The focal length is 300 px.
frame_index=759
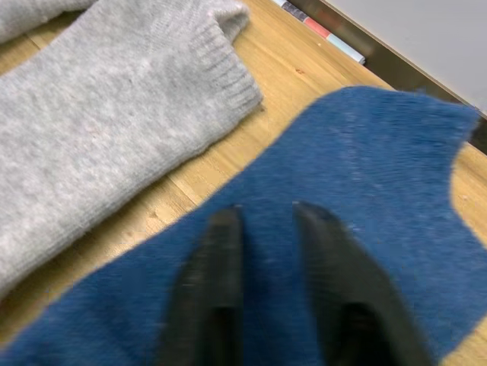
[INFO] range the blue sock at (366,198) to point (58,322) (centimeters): 11
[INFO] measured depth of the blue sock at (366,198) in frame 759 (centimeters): 11
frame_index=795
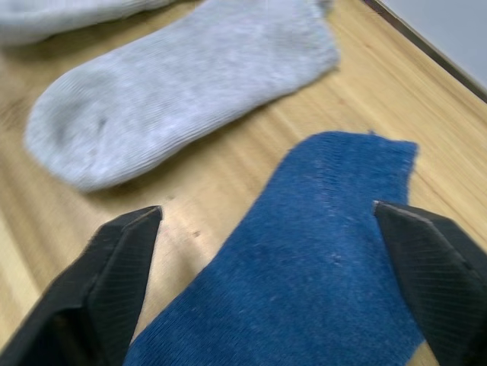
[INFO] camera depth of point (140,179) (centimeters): 15
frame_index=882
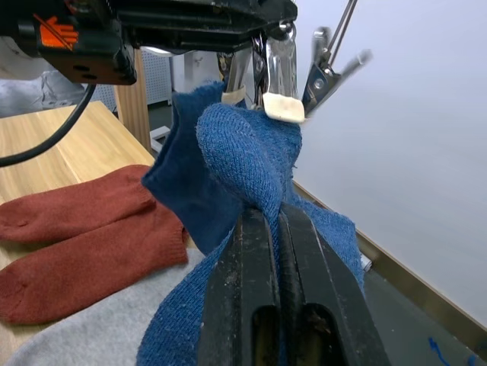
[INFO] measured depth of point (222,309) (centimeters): 6
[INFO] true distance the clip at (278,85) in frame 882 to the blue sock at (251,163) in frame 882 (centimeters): 5
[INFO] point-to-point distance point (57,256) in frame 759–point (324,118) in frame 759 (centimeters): 11
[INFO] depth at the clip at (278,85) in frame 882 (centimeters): 13
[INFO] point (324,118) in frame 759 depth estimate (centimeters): 13
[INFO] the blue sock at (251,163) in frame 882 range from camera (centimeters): 10
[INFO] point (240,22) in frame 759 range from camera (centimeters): 15
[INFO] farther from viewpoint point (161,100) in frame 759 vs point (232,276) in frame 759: point (161,100) in frame 759
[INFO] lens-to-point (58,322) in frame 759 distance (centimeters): 9
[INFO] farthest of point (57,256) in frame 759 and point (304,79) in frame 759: point (304,79) in frame 759
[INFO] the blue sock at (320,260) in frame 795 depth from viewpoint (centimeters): 13
